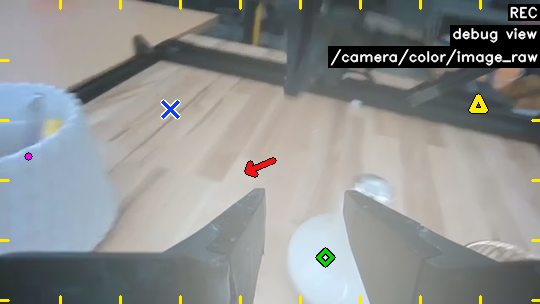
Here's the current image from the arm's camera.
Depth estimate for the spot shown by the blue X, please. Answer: 43.5 centimeters
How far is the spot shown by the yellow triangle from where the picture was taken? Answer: 50.7 centimeters
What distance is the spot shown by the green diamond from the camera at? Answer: 25.0 centimeters
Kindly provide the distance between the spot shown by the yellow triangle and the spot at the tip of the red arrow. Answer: 46.3 centimeters
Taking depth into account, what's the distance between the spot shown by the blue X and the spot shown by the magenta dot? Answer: 27.8 centimeters
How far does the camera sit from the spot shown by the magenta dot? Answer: 16.7 centimeters
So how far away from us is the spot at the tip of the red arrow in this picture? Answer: 34.4 centimeters
